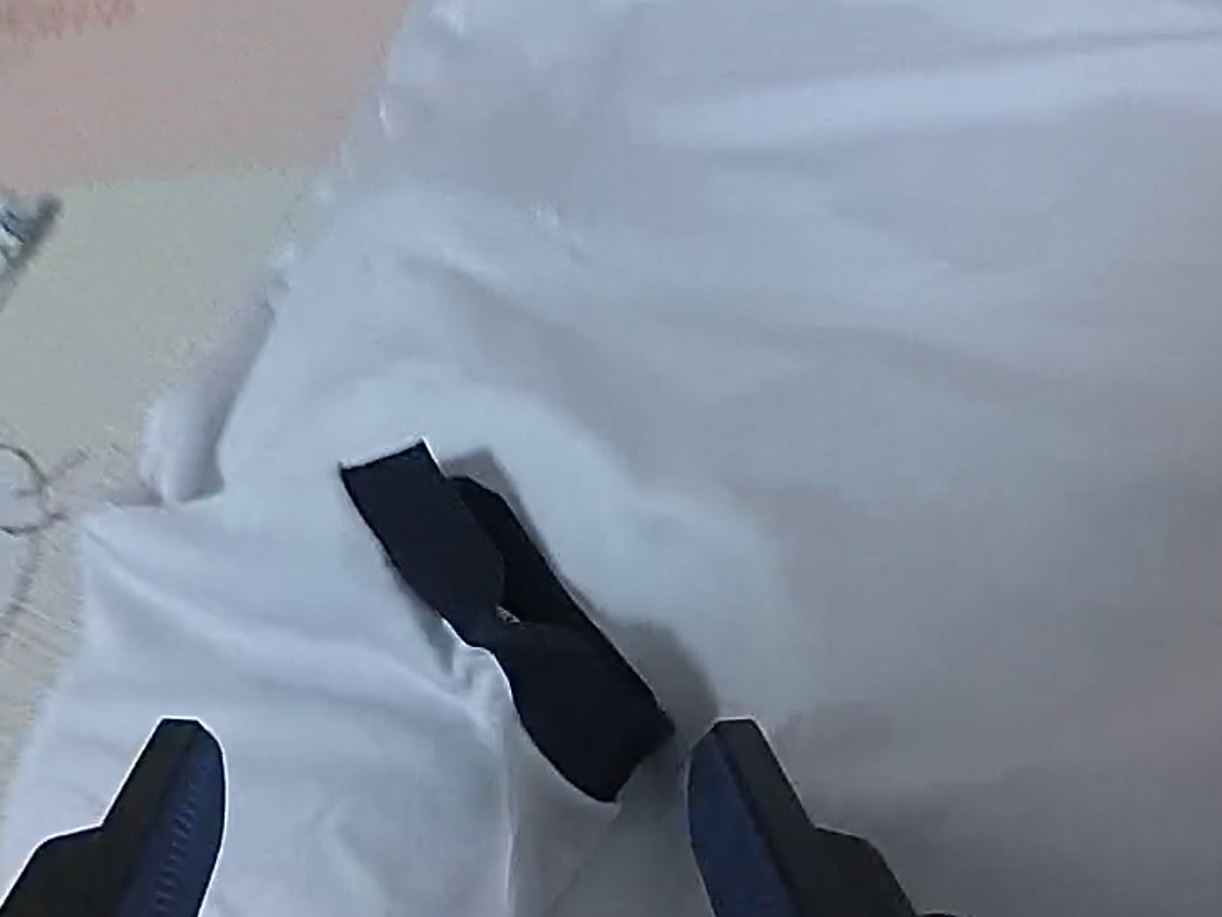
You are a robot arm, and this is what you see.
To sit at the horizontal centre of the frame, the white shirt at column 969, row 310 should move left.
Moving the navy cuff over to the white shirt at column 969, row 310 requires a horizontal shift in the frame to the right.
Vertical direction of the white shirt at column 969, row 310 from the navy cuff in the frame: up
